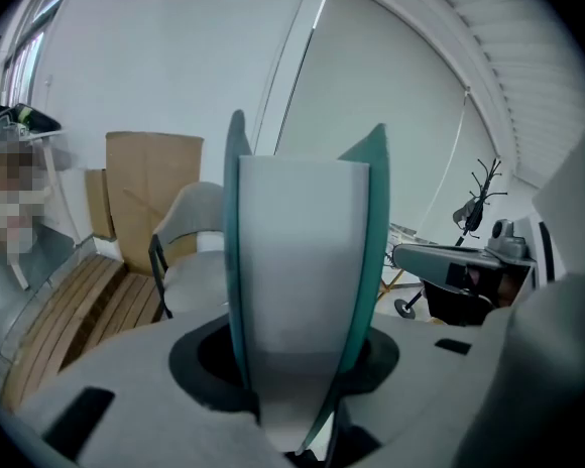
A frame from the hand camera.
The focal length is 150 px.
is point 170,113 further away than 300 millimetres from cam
yes
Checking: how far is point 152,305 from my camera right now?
697 millimetres
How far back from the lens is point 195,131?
587 millimetres
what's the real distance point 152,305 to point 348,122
1774 millimetres
